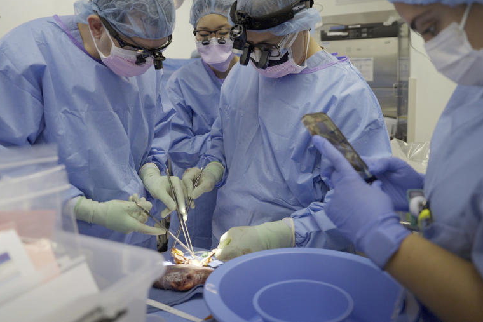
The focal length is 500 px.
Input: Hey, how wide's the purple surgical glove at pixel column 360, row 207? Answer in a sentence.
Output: The purple surgical glove at pixel column 360, row 207 has a width of 88 mm.
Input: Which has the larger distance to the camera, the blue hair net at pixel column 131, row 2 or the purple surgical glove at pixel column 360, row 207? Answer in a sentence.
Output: Of the blue hair net at pixel column 131, row 2 and the purple surgical glove at pixel column 360, row 207, the more remote from the camera is the blue hair net.
